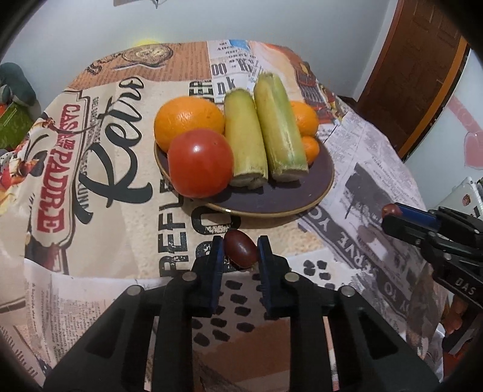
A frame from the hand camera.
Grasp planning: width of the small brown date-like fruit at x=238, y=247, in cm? 2.1cm
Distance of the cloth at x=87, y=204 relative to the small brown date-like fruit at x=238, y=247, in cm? 14.8cm
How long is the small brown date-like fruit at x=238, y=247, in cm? 3.1cm
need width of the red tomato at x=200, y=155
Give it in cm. 4.4cm
